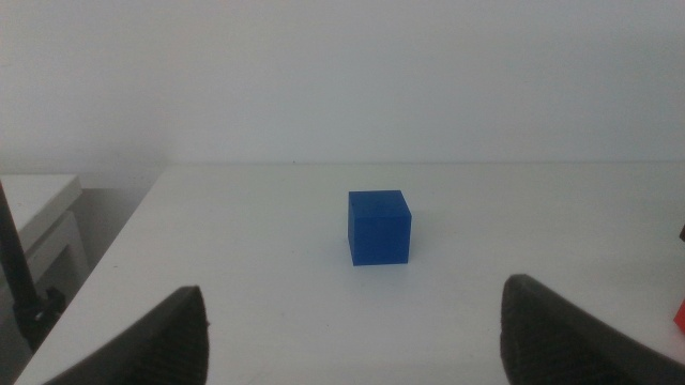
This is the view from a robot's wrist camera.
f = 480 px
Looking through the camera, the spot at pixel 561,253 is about 45.4 centimetres away.
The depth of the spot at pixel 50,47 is 58.1 centimetres.
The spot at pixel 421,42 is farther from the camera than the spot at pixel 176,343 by 48.3 centimetres.
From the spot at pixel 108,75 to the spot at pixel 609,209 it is 60.5 centimetres.
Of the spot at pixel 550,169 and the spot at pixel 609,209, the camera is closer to the spot at pixel 609,209.
